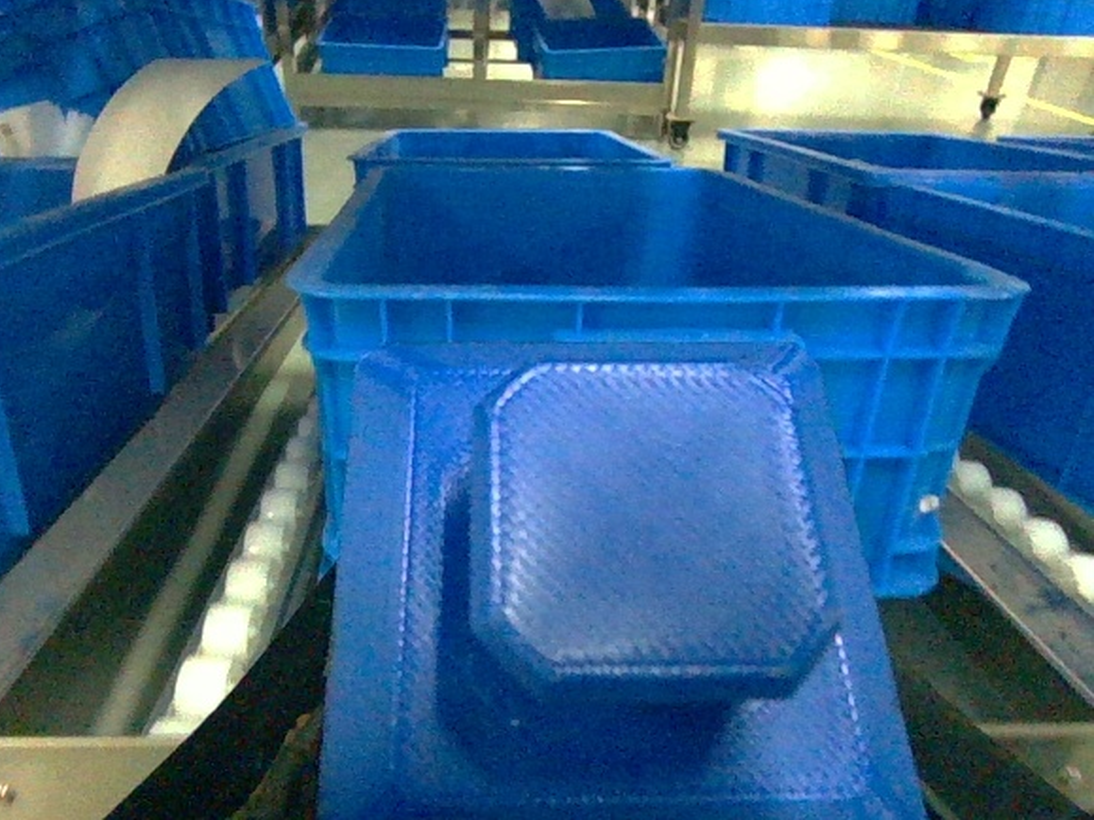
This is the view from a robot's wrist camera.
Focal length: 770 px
1. The white roll is where the crate at (654, 254) has to end up. Which way does it move, left or right?
(1) left (2) right
1
2. is the crate at (654, 254) down or up from the white roll in the photo? choose one
(1) down (2) up
2
3. Camera-relative depth: does the crate at (654, 254) move closer or farther to get to the white roll?
(1) closer (2) farther
1
